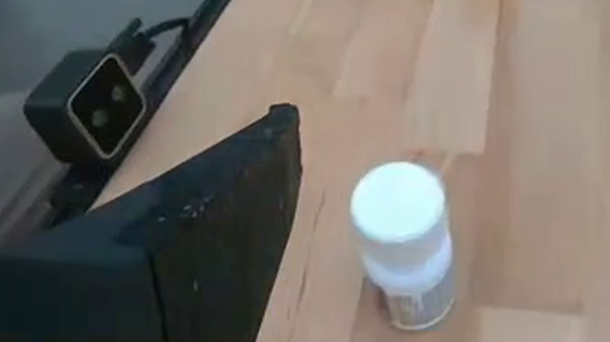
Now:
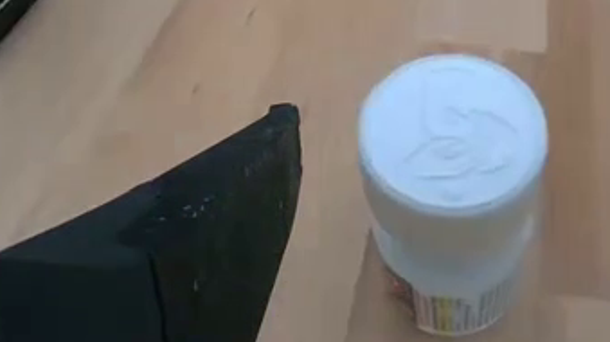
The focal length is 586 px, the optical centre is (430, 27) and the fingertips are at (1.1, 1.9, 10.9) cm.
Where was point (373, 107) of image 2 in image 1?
[359, 191]
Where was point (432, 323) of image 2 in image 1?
[399, 318]
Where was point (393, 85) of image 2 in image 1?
[368, 179]
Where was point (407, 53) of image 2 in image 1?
[392, 156]
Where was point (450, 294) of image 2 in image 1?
[404, 293]
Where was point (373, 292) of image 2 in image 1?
[368, 307]
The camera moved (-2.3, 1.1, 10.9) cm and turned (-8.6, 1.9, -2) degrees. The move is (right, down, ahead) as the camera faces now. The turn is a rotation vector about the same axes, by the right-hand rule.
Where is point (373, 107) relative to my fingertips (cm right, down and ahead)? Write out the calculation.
In image 1: (359, 191)
Lens distortion: small
With the camera's turn undone = (359, 191) rotated by (8.6, -1.9, 2) degrees = (338, 97)
Disparity in x = 338 - 373 = -35 px
Pixels from centre = 338 - 430 = -92 px
Depth = (focal length * move right - pixels from centre * move ahead) / disparity = (586 * (-2.3) - (-92) * 10.9) / (-35) = (-1347.8 - (-1002.8)) / (-35) = -345 / (-35) = 9.9 cm
Right of the camera = (x - centre x) * depth / focal length = (373 - 430) * 9.9 / 586 = -1.0 cm
Down from the camera = (y - centre y) * depth / focal length = (107 - 27) * 9.9 / 586 = 1.4 cm
Offset = (right, down, depth) - fingertips = (-1.0, 1.4, 9.9) - (1.1, 1.9, 10.9) = (-2.1, -0.5, -1.0) cm
Between the fingers? maybe
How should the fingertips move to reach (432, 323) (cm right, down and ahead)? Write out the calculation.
In image 1: (399, 318)
Lens distortion: small
With the camera's turn undone = (399, 318) rotated by (8.6, -1.9, 2) degrees = (374, 214)
Disparity in y = 214 - 323 = -109 px
Pixels from centre = 214 - 27 = 187 px
Depth = (focal length * move down - pixels from centre * move ahead) / disparity = (586 * 1.1 - 187 * 10.9) / (-109) = (644.6 - 2038.3) / (-109) = -1393.7 / (-109) = 12.8 cm
Right of the camera = (x - centre x) * depth / focal length = (432 - 430) * 12.8 / 586 = 0.0 cm
Down from the camera = (y - centre y) * depth / focal length = (323 - 27) * 12.8 / 586 = 6.5 cm
Offset = (right, down, depth) - fingertips = (0.0, 6.5, 12.8) - (1.1, 1.9, 10.9) = (-1.1, 4.6, 1.9) cm
Between the fingers? no
